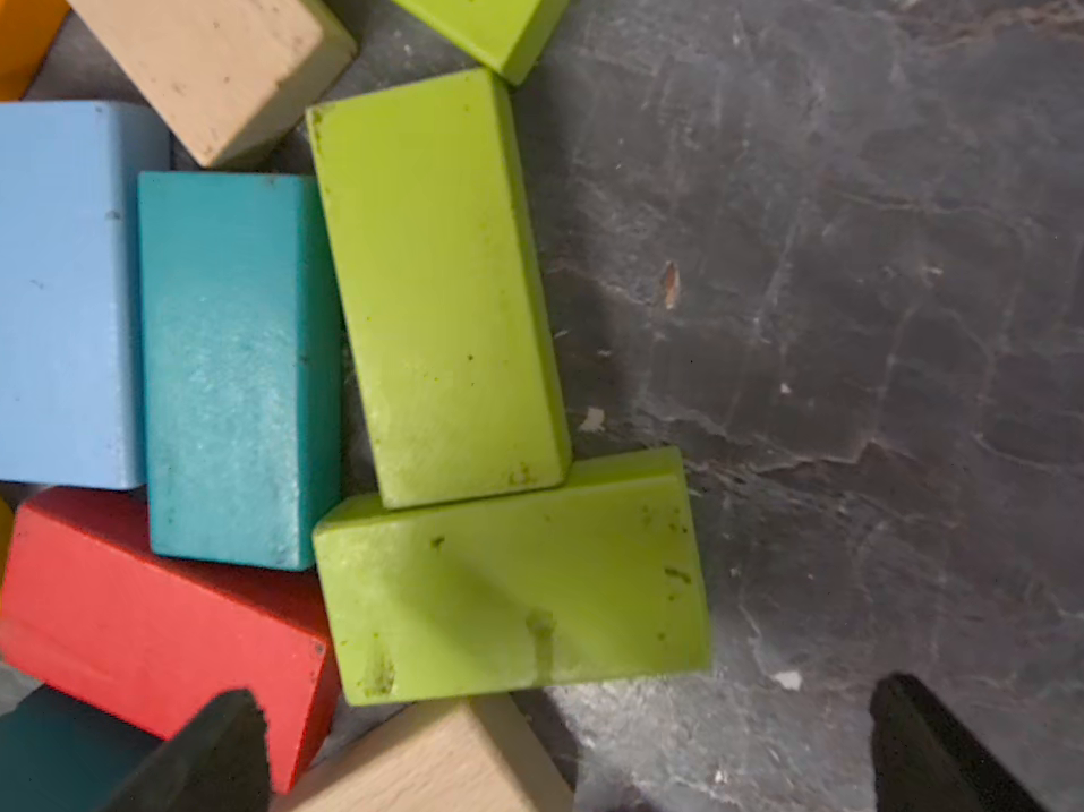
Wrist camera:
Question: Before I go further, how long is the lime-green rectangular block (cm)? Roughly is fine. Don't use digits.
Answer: Six centimetres

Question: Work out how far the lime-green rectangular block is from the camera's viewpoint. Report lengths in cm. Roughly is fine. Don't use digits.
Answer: Twelve centimetres

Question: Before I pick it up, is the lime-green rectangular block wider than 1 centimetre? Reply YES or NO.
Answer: YES

